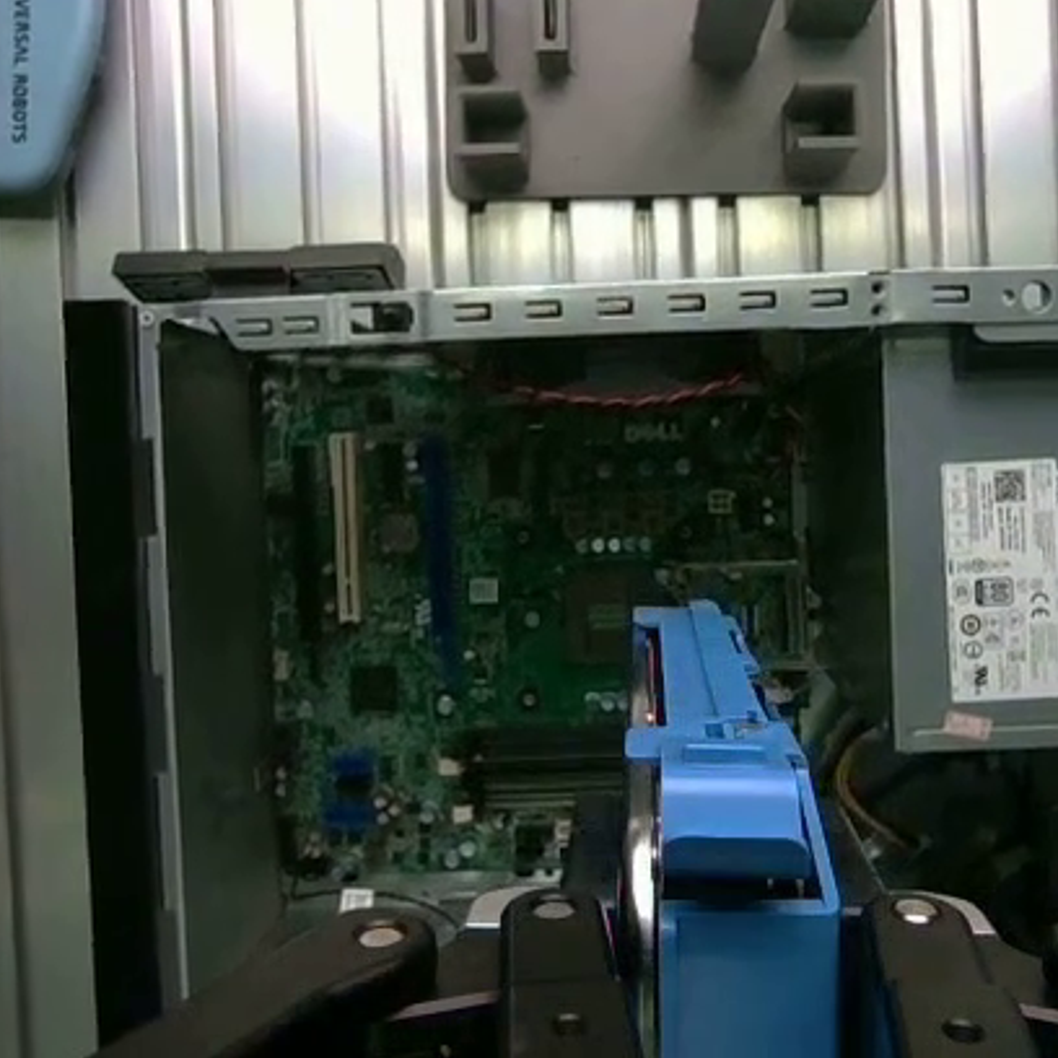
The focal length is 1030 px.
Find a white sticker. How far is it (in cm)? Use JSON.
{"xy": [1012, 514], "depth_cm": 33.2}
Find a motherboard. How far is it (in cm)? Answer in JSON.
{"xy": [475, 532], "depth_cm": 47.3}
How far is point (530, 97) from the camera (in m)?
0.482
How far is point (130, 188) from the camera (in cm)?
49.3
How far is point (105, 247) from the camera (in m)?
0.494
